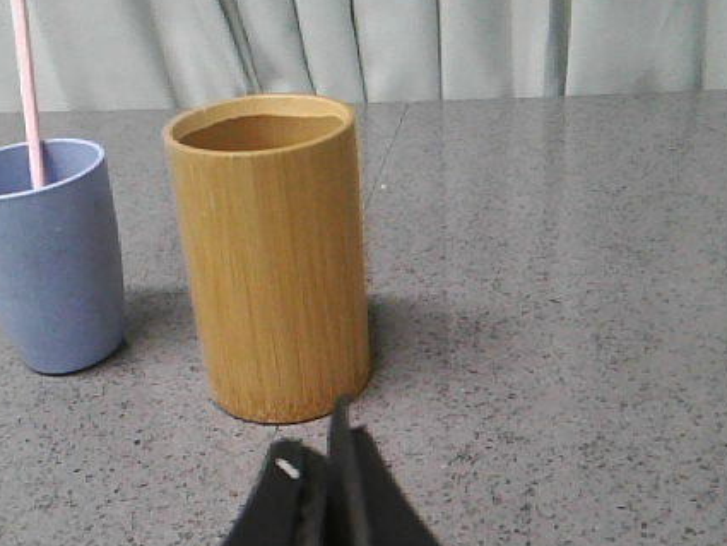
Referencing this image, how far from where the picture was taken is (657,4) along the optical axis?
724mm

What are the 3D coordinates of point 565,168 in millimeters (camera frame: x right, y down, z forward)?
(145, -75, 622)

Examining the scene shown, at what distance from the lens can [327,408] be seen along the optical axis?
383 millimetres

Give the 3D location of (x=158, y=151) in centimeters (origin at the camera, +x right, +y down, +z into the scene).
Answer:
(-17.9, -10.6, 72.4)

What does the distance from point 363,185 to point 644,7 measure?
0.300 metres

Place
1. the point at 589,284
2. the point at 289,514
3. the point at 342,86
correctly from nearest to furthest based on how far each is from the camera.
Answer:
the point at 289,514, the point at 589,284, the point at 342,86

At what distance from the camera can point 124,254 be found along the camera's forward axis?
54.8 centimetres

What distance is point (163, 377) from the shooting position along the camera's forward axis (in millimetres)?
419

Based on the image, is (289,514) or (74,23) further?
(74,23)

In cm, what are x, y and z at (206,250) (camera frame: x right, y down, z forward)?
(-6.6, -0.9, 34.7)

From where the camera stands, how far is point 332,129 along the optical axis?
0.372 metres

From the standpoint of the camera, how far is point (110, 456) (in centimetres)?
36.8

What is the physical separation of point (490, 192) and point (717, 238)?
150mm

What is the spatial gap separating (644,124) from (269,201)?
45.0 centimetres

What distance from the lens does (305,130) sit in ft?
1.265

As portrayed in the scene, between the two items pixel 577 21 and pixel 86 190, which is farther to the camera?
pixel 577 21

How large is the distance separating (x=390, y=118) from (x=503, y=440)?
44.2 centimetres

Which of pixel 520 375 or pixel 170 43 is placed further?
pixel 170 43

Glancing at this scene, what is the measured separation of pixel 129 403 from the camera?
1.320 feet

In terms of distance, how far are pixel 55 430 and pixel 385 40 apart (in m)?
0.505

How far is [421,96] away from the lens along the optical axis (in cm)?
78.9

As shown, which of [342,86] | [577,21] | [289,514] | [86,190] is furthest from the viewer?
[342,86]

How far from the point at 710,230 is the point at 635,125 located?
7.46 inches
